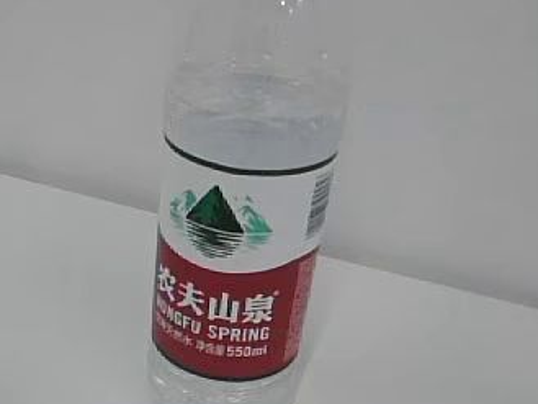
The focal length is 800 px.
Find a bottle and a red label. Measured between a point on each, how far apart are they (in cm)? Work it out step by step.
Bottle: pixel (257, 90), depth ≈ 26.5 cm
Red label: pixel (224, 324), depth ≈ 30.0 cm
Gap across the image ≈ 7.9 cm
Depth gap = 30.0 - 26.5 = 3.5 cm
Total distance = √(gap across the image² + depth gap²) = √(7.9² + 3.5²) = 8.6 cm
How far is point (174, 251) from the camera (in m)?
0.295
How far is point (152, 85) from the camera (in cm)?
48.0
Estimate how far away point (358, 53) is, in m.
0.421
